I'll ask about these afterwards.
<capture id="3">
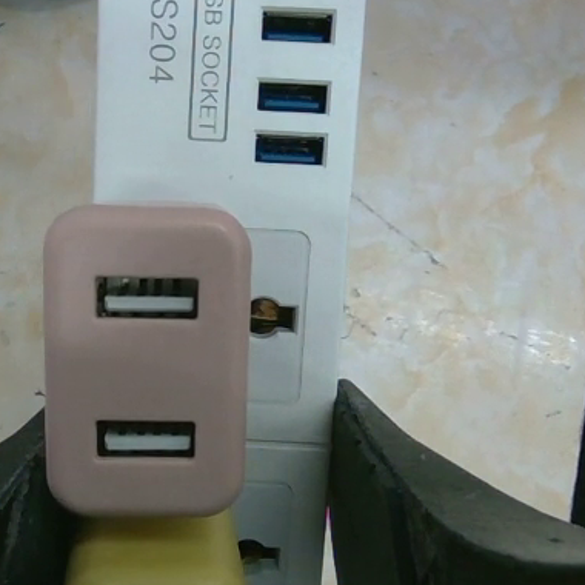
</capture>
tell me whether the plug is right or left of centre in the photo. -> left
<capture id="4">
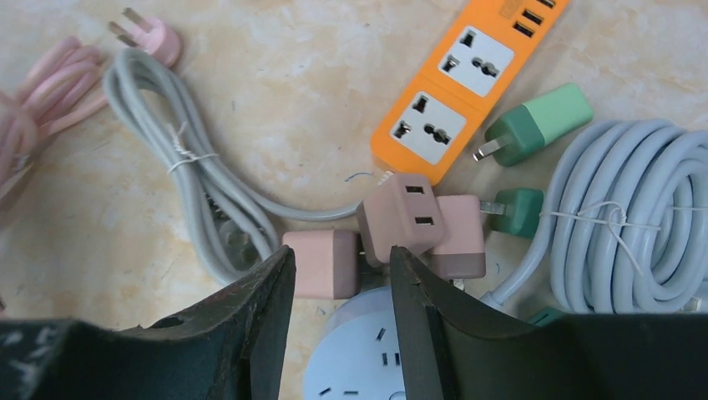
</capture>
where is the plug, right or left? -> right
